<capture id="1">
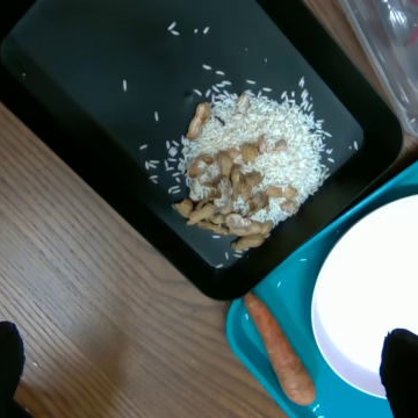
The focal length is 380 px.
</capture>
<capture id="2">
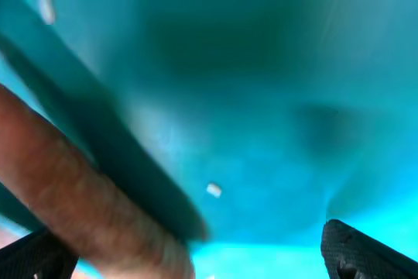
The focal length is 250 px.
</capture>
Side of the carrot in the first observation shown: right.
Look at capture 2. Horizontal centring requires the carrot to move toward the right.
